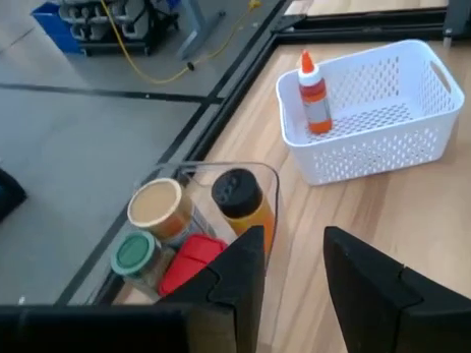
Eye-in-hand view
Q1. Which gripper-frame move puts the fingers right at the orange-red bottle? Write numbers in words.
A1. right fifty-one millimetres; up twenty-five millimetres; forward three hundred forty millimetres

